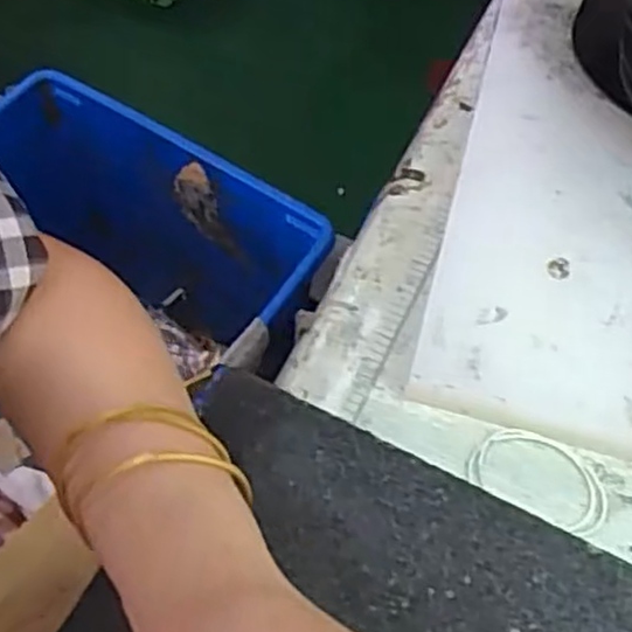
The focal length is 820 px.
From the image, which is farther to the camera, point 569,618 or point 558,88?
point 558,88

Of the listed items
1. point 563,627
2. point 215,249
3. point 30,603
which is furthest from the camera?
point 215,249

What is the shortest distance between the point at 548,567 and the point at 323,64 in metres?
1.265

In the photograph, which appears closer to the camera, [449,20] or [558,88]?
[558,88]

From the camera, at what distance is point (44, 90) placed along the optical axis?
2.813ft

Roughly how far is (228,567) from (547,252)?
24.9 centimetres

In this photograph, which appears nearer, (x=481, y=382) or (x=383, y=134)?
(x=481, y=382)

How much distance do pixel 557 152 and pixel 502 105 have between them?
0.046 meters

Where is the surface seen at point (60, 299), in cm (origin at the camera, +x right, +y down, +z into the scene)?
(-10.1, -0.7, 32.5)

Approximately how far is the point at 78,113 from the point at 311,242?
0.285 m

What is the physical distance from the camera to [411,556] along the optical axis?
348mm

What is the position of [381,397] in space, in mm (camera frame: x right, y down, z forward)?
(33, 40, 407)

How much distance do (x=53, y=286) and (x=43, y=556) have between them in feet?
0.640

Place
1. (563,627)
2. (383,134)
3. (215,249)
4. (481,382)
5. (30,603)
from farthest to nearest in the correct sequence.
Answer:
1. (383,134)
2. (215,249)
3. (30,603)
4. (481,382)
5. (563,627)

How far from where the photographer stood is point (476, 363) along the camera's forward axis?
0.385 m

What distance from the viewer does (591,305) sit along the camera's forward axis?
400mm

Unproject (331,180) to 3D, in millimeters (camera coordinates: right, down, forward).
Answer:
(25, -222, 1331)

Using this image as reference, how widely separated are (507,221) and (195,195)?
1.665ft

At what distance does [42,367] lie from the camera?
0.306 m

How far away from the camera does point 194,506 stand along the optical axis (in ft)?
0.859

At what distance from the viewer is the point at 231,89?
4.580 ft

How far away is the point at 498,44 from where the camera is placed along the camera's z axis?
1.616 feet

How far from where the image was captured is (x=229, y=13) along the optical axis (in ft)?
4.973
